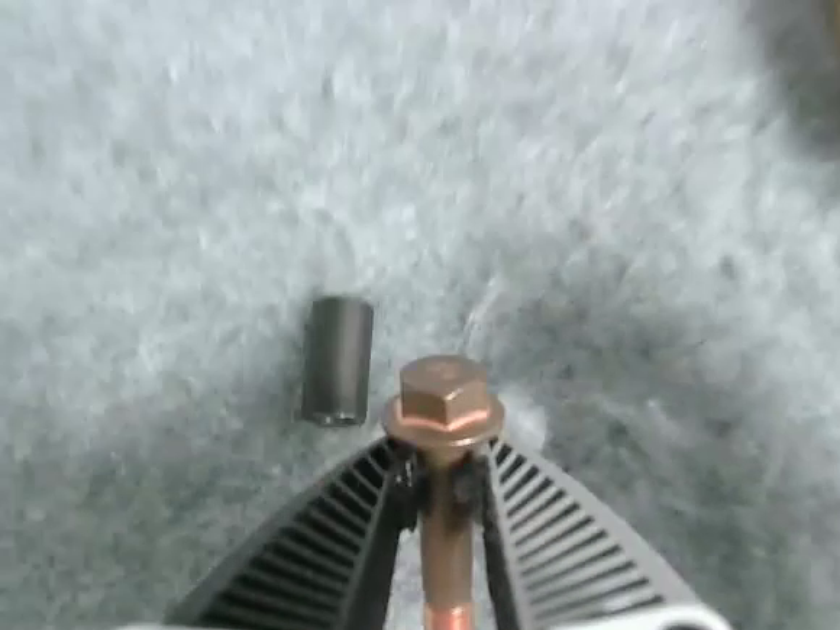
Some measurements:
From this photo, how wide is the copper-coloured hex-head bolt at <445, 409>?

About 0.8 inches.

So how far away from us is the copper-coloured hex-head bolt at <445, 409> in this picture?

About 4.4 inches.

